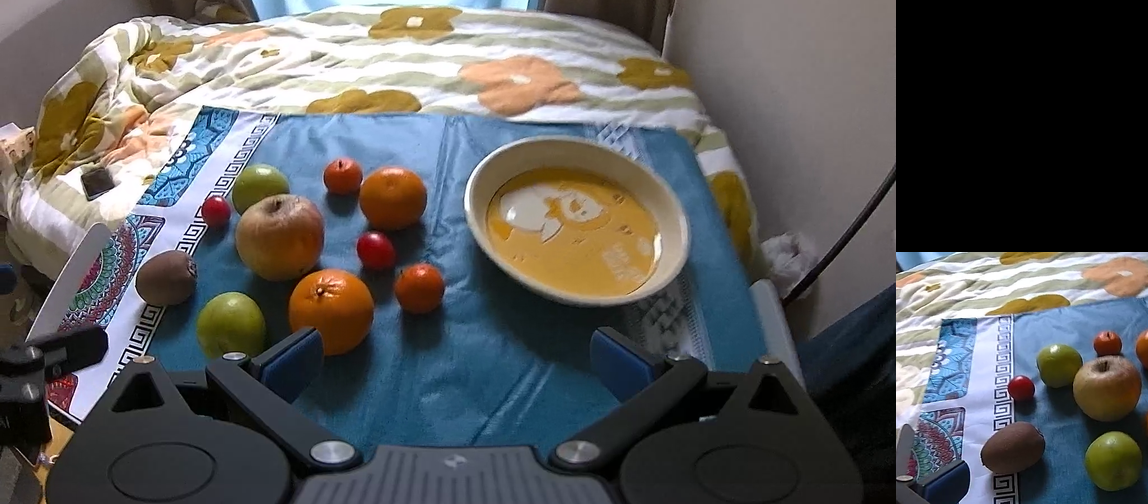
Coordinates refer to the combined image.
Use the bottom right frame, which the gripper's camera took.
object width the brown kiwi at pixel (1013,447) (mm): 46
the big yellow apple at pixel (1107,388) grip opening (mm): 72
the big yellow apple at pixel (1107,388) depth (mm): 299
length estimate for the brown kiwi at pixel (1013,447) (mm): 65
